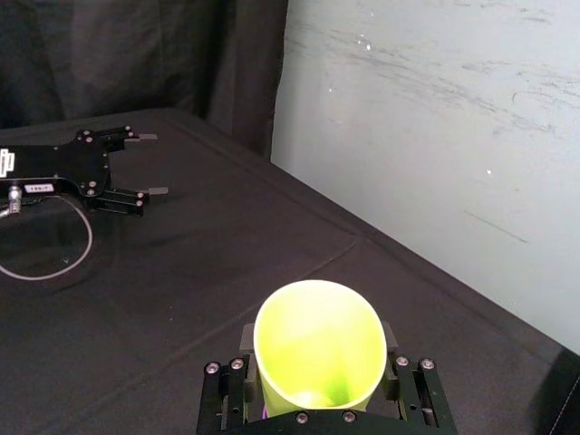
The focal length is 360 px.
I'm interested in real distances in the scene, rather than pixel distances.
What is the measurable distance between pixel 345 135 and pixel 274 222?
1.391 ft

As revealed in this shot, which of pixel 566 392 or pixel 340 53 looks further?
pixel 340 53

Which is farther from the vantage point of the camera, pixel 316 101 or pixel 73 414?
pixel 316 101

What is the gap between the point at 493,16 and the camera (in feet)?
1.79

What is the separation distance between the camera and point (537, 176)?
0.57m

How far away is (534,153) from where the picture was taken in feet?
1.84

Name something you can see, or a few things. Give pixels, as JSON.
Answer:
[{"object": "cup", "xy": [317, 334]}]

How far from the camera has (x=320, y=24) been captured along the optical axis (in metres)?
0.80

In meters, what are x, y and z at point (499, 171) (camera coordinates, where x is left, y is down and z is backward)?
(-0.354, -0.089, -0.609)

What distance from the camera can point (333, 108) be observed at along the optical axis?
0.84m

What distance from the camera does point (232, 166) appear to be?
24.46 inches

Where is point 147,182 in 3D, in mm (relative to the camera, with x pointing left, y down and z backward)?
(226, -63, -550)

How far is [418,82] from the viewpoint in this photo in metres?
0.67

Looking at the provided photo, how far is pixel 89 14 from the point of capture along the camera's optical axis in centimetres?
63.8

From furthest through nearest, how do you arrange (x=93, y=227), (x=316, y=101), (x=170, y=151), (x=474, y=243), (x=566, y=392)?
(x=316, y=101) > (x=474, y=243) > (x=170, y=151) > (x=93, y=227) > (x=566, y=392)

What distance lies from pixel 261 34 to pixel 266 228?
50.4 centimetres

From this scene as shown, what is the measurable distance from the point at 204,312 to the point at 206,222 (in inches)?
6.08

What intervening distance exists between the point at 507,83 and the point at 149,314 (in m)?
0.61
